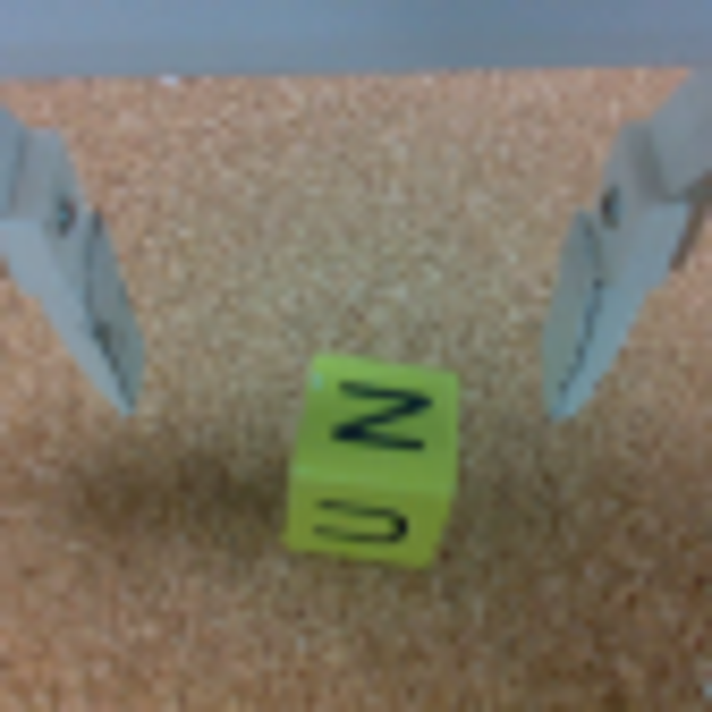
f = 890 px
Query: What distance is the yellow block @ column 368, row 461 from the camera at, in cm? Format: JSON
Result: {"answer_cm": 18.7}
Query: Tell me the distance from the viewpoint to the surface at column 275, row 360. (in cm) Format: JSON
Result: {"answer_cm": 24.3}
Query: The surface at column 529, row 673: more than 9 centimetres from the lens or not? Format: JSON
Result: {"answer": true}
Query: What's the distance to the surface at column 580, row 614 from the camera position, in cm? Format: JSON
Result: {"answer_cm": 20.7}
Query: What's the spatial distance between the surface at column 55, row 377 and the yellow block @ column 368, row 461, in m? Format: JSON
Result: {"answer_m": 0.094}
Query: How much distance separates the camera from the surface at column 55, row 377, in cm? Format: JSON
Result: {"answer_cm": 23.3}
